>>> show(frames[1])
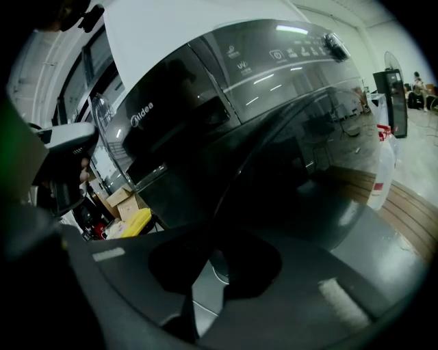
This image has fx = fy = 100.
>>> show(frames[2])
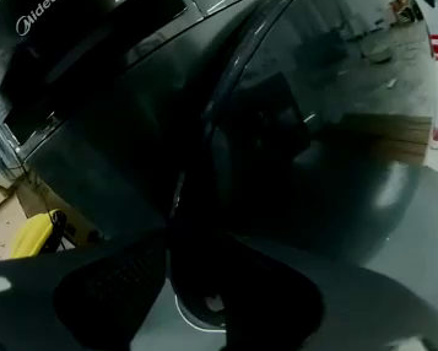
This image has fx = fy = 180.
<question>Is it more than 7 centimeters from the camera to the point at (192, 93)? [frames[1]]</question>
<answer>Yes.</answer>
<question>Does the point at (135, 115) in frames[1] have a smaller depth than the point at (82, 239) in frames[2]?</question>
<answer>Yes.</answer>
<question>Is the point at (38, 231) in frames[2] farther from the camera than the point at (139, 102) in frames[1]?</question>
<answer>Yes.</answer>
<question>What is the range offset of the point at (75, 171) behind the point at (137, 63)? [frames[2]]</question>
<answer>About 3.1 centimeters.</answer>
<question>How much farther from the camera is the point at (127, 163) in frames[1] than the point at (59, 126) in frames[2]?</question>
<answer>2.2 centimeters.</answer>
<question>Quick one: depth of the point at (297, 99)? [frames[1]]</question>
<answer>About 10.4 centimeters.</answer>
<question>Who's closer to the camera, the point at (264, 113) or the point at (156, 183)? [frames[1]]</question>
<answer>The point at (264, 113).</answer>
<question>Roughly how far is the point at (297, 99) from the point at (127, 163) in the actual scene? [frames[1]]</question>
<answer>About 27.6 centimeters.</answer>
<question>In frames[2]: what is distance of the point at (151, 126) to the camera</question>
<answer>About 13.5 centimeters.</answer>
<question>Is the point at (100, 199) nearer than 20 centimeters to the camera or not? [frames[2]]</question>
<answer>Yes.</answer>
